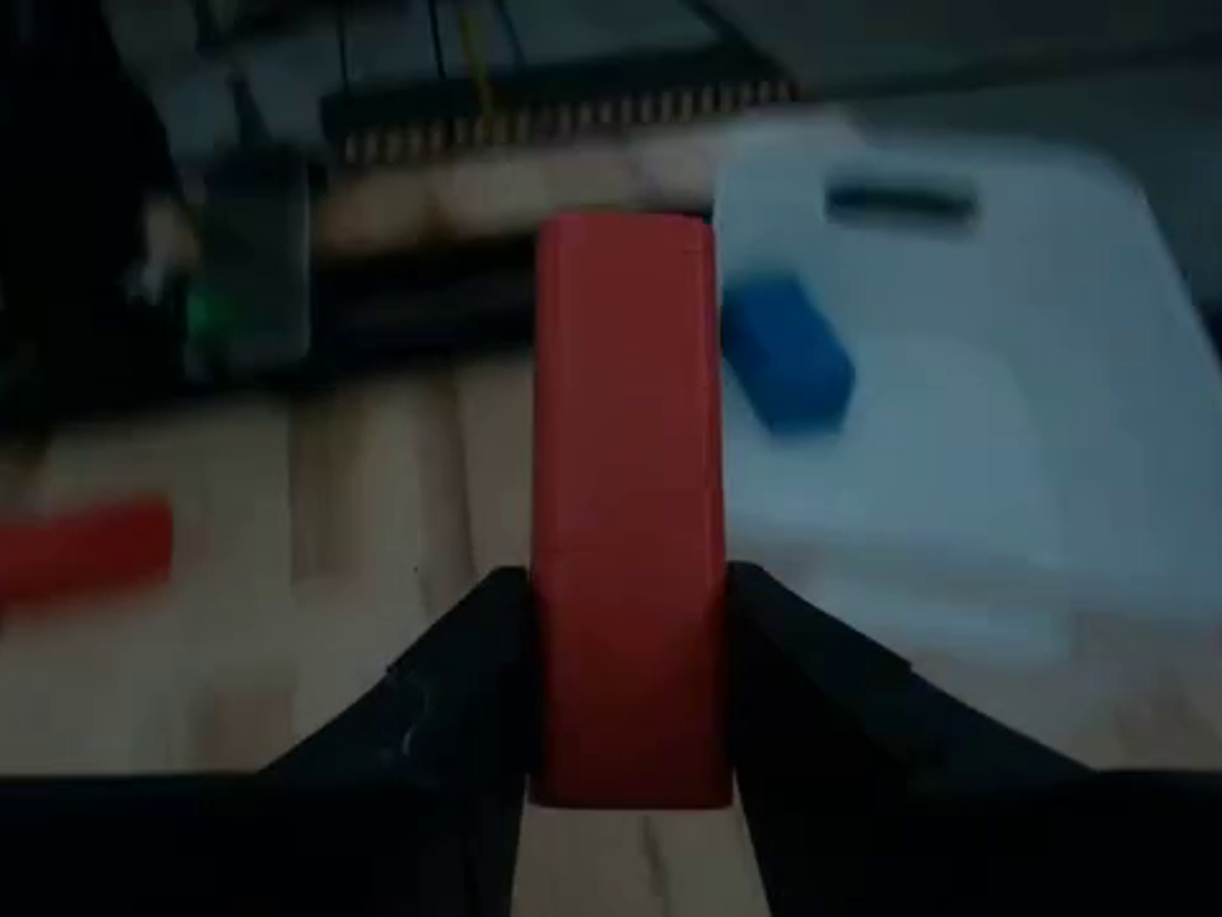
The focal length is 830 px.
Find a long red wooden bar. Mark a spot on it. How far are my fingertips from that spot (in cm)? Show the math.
Where the fingertips would meet: at (628, 603), depth ≈ 10.9 cm
Long red wooden bar: at (622, 497), depth ≈ 9.6 cm
Ahead = object depth − fingertip depth = 9.6 − 10.9 = -1.3 cm
Right of the fingertips ≈ -0.2 cm
Down from the fingertips ≈ -1.4 cm
Total distance = √(ahead² + right² + down²) = √((-1.3)² + (-0.2)² + (-1.4)²) = 1.9 cm
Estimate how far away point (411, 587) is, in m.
0.271
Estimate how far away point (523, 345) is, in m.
0.349
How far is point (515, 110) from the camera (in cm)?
244.6
